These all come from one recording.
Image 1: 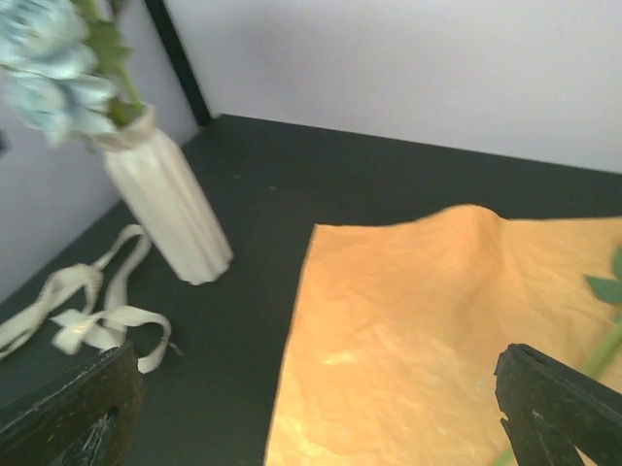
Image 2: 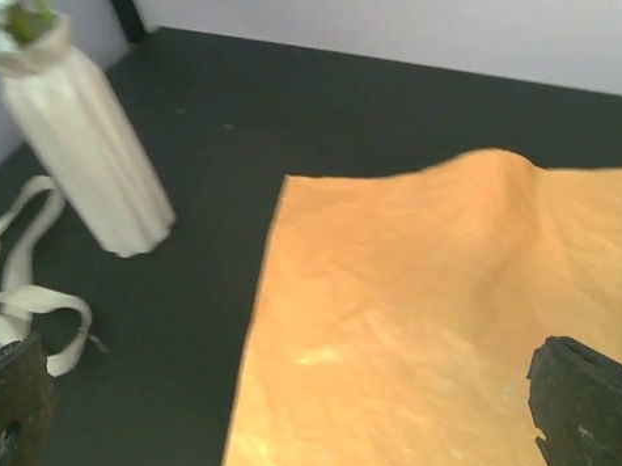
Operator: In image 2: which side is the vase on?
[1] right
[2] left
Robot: [2] left
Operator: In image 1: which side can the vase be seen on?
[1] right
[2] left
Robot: [2] left
